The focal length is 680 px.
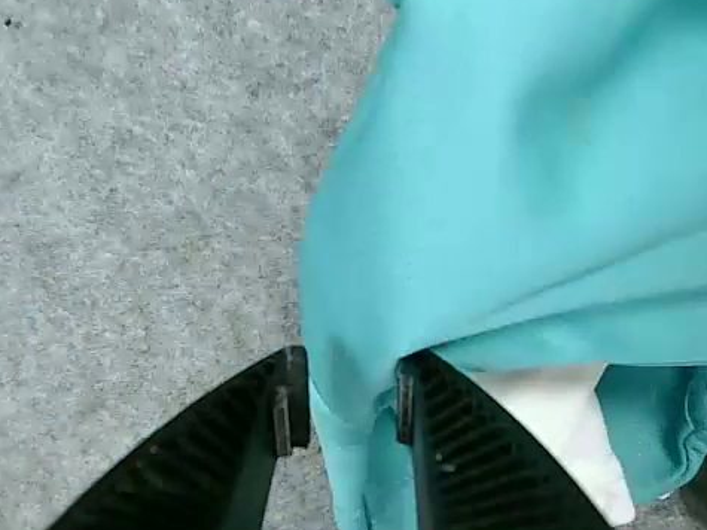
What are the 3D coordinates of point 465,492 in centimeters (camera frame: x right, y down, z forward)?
(1.5, 3.0, 9.2)

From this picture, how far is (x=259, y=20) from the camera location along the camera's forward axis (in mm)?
190

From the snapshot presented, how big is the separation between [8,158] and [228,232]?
70 mm

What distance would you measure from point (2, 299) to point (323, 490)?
0.383 feet

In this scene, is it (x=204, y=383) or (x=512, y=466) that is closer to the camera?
(x=512, y=466)

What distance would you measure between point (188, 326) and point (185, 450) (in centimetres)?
11.0

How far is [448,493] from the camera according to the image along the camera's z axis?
9.2cm

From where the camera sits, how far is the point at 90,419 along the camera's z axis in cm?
21.4

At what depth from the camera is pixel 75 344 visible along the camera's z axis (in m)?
0.210

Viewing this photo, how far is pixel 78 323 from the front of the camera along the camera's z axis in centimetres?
20.9

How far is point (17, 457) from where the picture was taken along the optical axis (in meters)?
0.218

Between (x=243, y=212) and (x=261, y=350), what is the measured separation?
0.043 metres

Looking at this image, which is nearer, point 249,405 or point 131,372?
point 249,405

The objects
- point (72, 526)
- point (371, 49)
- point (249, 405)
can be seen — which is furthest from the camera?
point (371, 49)

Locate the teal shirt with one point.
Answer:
[591,133]

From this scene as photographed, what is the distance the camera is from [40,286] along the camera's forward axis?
207mm

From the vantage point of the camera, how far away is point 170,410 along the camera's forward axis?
212 mm

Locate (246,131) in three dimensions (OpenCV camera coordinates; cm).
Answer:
(-3.1, -3.9, 19.6)
